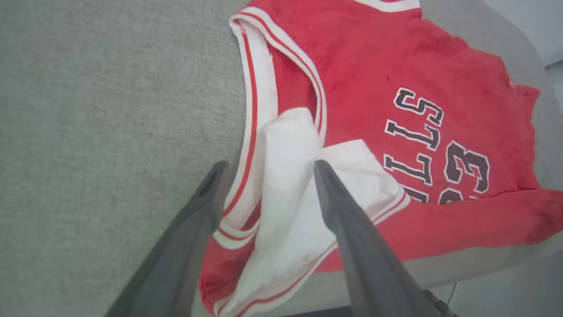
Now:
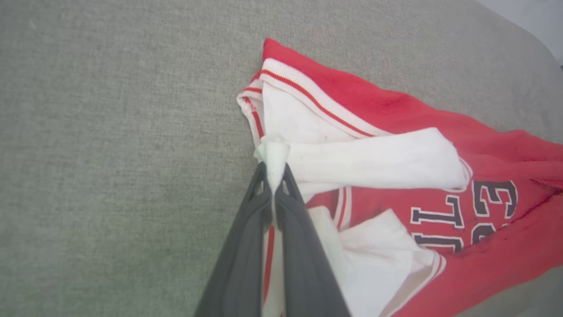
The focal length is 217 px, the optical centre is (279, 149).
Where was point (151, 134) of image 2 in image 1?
[142, 35]
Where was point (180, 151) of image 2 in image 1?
[168, 53]
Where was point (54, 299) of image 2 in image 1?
[40, 162]
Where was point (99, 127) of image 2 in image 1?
[96, 24]
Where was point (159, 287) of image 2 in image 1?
[141, 165]
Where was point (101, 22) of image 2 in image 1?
out of view
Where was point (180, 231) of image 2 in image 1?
[164, 120]
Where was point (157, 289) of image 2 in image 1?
[138, 167]
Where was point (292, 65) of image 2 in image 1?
out of view
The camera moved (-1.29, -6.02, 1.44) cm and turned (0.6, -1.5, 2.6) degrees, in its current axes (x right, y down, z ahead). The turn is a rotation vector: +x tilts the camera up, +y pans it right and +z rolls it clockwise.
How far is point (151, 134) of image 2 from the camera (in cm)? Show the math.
In image 1: (142, 35)
Lens distortion: small
With the camera's turn undone = (142, 35) rotated by (-0.6, 1.5, -2.6) degrees = (146, 46)
Shift in y = 46 - 134 = -88 px
Pixels from centre = 46 - 149 = -103 px
Depth = (focal length * move down - pixels from centre * move ahead) / shift = (217 * (-6.02) - (-103) * 1.44) / (-88) = (-1306.34 - (-148.32)) / (-88) = -1158.02 / (-88) = 13.2 cm
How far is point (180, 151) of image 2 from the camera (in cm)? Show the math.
In image 1: (168, 53)
Lens distortion: small
With the camera's turn undone = (168, 53) rotated by (-0.6, 1.5, -2.6) degrees = (171, 62)
Shift in y = 62 - 151 = -89 px
Pixels from centre = 62 - 149 = -87 px
Depth = (focal length * move down - pixels from centre * move ahead) / shift = (217 * (-6.02) - (-87) * 1.44) / (-89) = (-1306.34 - (-125.28)) / (-89) = -1181.06 / (-89) = 13.3 cm
